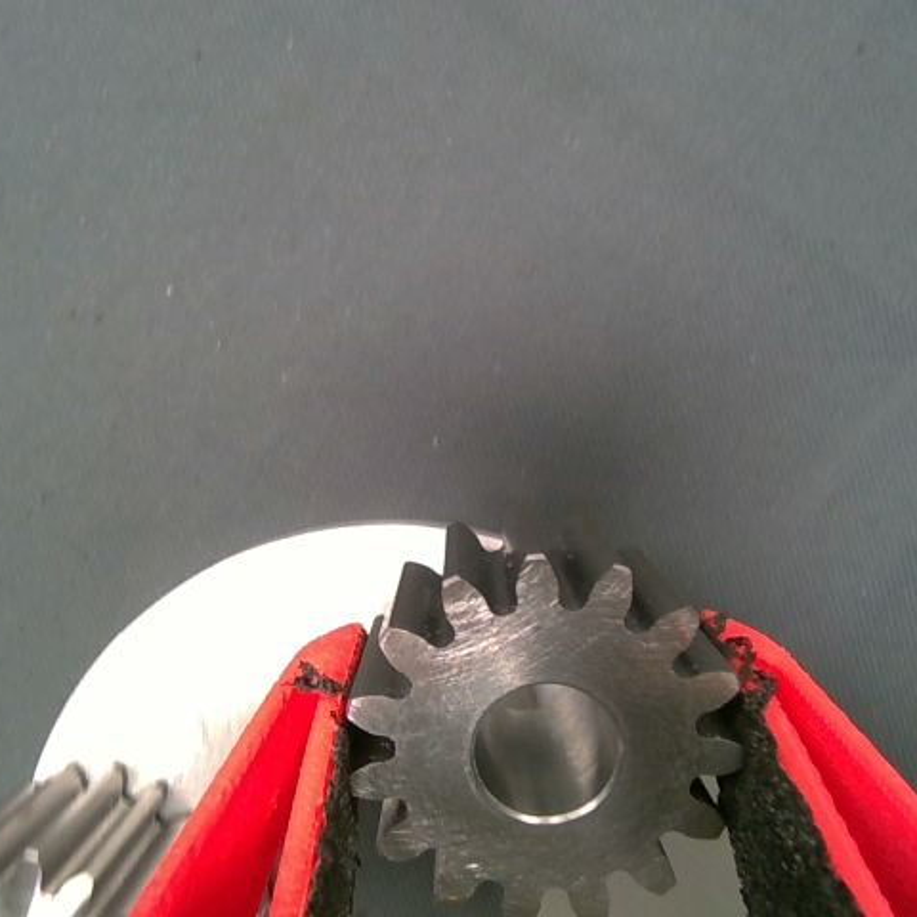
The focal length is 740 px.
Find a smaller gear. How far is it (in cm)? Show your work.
Position in the image: (421, 709)
Edges: (352, 688), (707, 778)
Span in pixels = √((707 - 352)² + (778 - 688)²) = 366 px
True span ≈ 3.9 cm
Distance from the camera = focal length × true span / span in pixels = 740 × 3.9 / 366 = 7.9 cm
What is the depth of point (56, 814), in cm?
11.7
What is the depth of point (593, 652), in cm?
7.4
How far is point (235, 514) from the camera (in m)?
0.130
